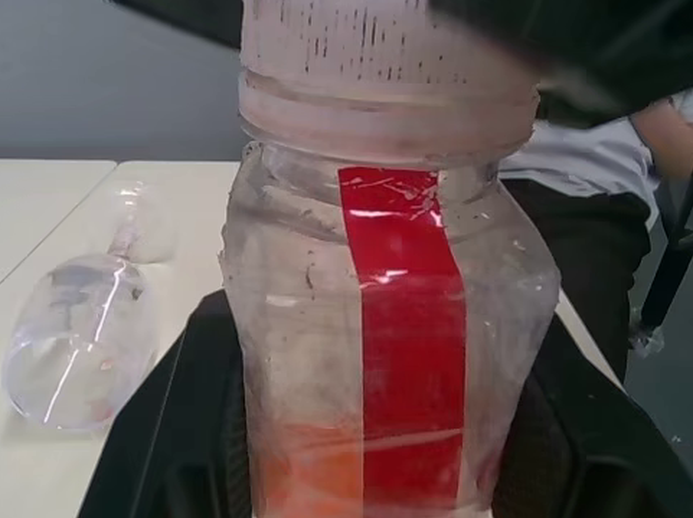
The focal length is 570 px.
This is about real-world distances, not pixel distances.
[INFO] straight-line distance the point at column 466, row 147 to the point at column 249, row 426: 4.2 cm
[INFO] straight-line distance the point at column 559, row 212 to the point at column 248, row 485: 91.1 cm
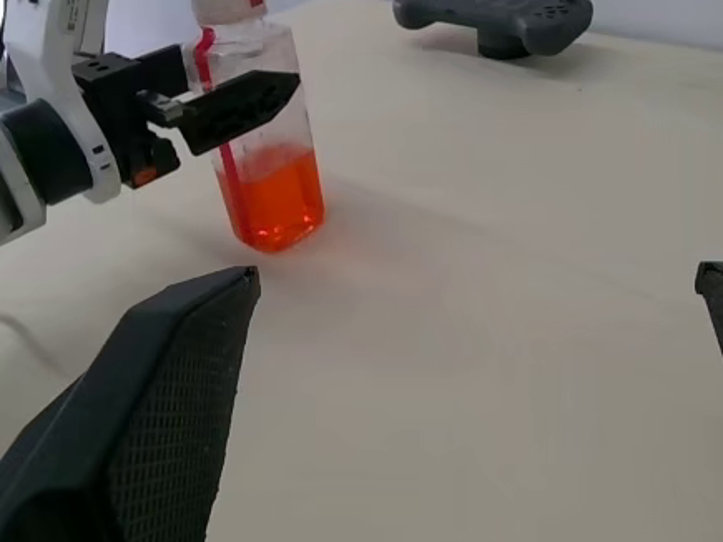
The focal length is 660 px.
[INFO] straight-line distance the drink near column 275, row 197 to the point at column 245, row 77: 8.2 cm
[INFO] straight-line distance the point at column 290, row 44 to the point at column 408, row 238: 13.7 cm
